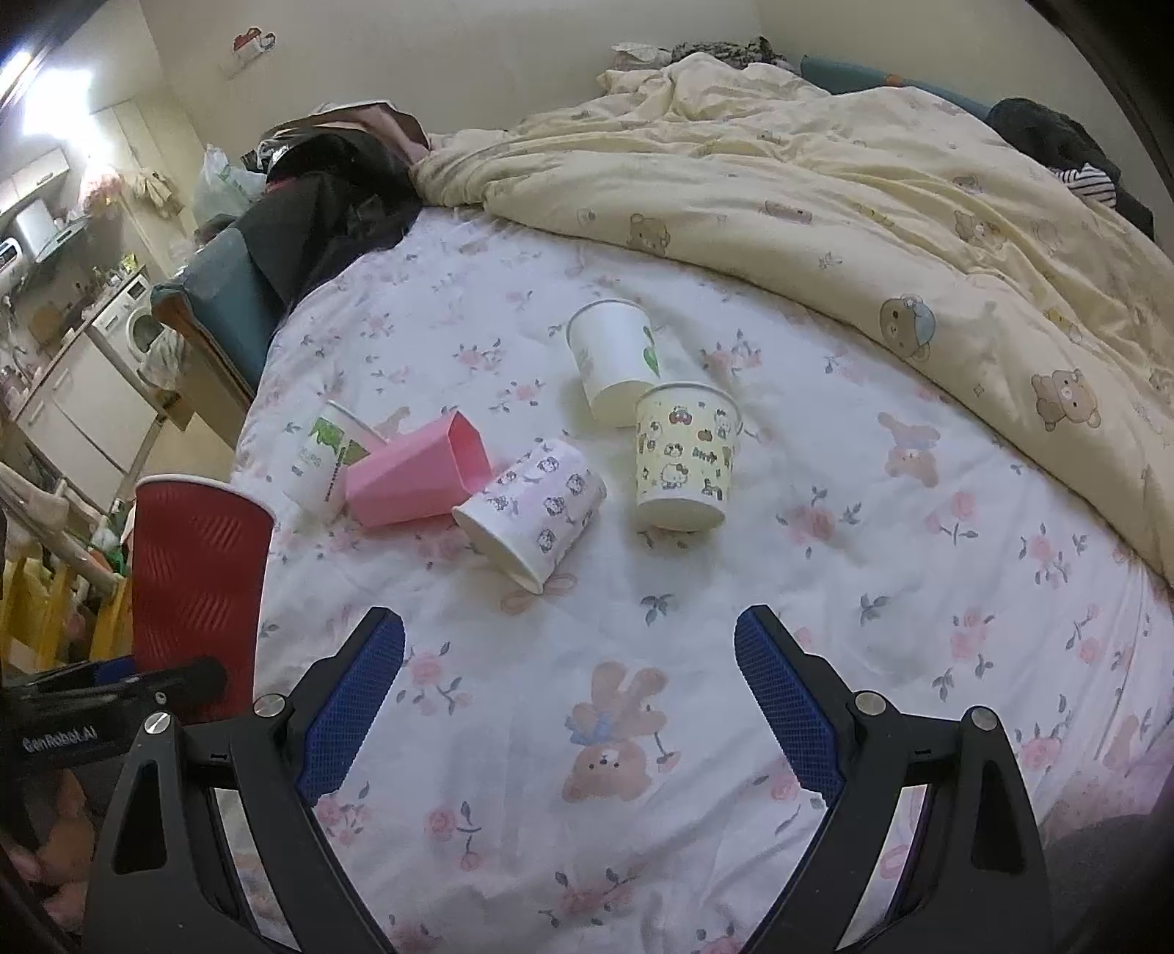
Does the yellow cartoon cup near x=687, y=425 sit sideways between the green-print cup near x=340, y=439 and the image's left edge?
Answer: no
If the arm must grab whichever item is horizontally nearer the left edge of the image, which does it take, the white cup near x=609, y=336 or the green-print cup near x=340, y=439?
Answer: the green-print cup
